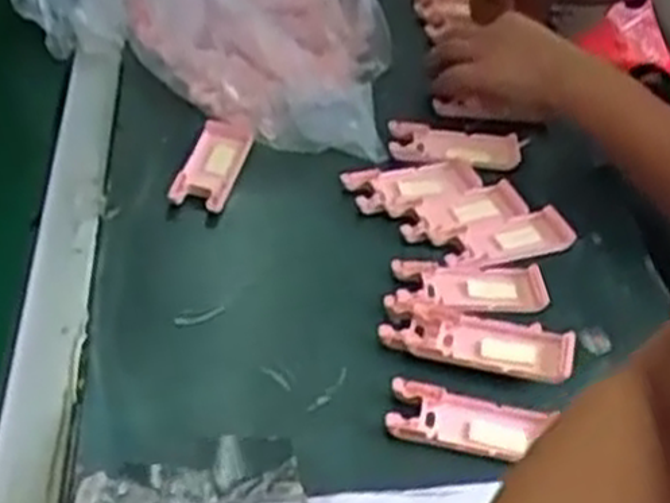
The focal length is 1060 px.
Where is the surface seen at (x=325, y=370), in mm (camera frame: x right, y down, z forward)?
(-6, 76, 671)

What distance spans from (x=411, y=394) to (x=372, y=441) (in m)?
0.042

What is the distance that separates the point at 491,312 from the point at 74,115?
1.148ft

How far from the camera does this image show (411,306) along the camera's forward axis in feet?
2.341

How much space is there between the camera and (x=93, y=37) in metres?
0.891

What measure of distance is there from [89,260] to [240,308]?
0.114m

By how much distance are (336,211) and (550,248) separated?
161 millimetres

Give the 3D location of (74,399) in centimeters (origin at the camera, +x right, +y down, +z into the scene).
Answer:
(-15.6, 8.9, 62.4)

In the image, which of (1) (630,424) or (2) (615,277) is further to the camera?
(2) (615,277)

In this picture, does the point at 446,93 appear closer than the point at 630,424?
No

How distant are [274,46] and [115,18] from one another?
139mm

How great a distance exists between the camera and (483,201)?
2.683ft

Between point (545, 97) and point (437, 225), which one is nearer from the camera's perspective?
point (437, 225)

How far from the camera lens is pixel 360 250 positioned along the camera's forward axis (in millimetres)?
764

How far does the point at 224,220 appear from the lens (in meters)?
0.774

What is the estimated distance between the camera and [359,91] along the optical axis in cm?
88.2

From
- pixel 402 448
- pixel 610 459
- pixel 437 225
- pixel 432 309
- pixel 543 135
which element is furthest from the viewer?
pixel 543 135

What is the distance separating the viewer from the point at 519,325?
707 millimetres

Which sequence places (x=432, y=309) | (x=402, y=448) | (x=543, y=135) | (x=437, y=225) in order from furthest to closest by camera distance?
(x=543, y=135) → (x=437, y=225) → (x=432, y=309) → (x=402, y=448)

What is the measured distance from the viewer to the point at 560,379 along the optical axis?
674 millimetres

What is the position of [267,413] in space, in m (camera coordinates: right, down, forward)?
(-0.041, 0.099, 0.640)

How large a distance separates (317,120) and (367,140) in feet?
0.145

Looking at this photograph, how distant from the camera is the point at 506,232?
2.599 ft
